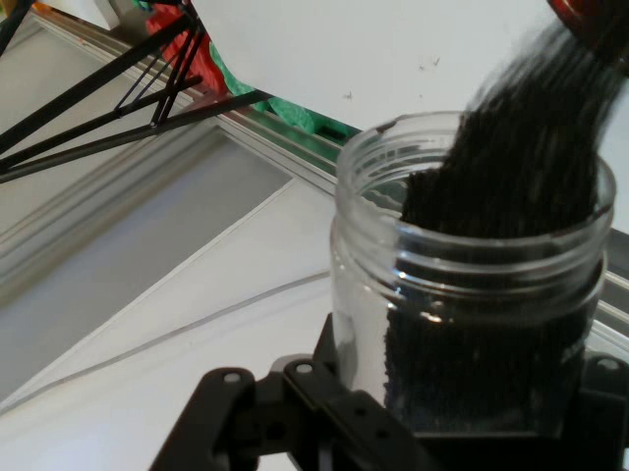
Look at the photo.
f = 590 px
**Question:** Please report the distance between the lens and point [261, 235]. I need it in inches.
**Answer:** 34.3 inches.

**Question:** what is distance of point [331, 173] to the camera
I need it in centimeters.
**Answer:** 78.7 centimeters.

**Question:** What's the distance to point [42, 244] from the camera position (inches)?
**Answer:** 40.5 inches.

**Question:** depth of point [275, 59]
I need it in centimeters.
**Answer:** 64.8 centimeters.

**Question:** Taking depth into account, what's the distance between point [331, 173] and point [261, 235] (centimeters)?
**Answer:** 15.4 centimeters.

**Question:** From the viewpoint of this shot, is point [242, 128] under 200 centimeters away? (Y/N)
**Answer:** Y.

